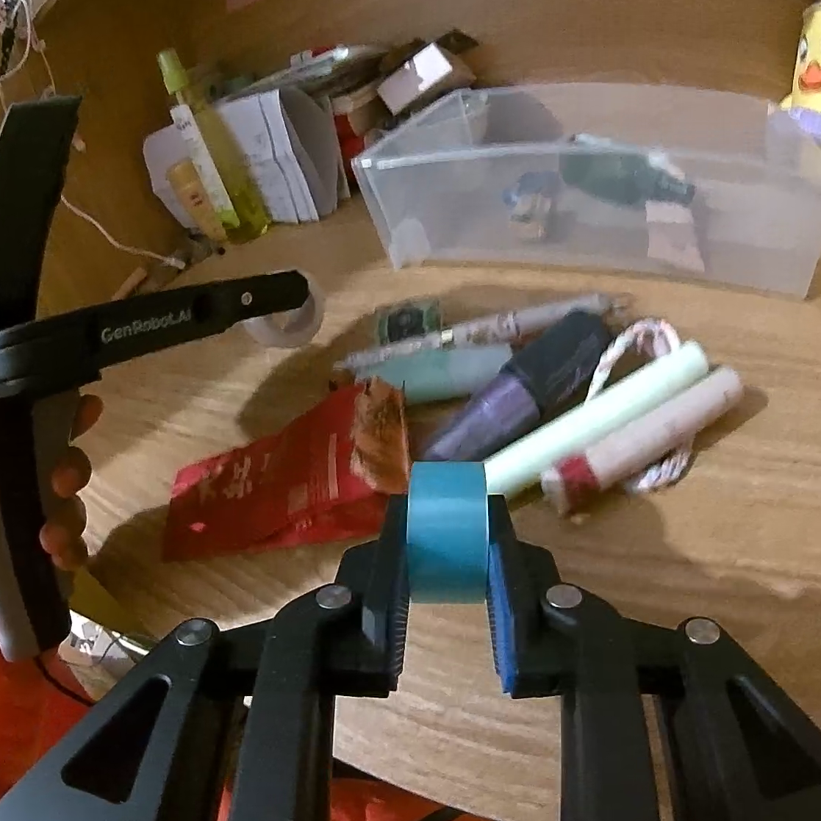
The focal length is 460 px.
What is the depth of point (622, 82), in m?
0.33
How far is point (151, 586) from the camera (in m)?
0.17
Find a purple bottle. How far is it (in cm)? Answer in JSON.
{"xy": [523, 389], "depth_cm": 16.3}
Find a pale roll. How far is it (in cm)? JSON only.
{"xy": [288, 330], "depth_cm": 20.4}
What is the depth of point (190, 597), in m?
0.16
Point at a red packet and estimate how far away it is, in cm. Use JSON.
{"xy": [273, 492], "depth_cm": 17.0}
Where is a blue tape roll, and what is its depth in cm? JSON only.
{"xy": [447, 543], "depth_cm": 9.7}
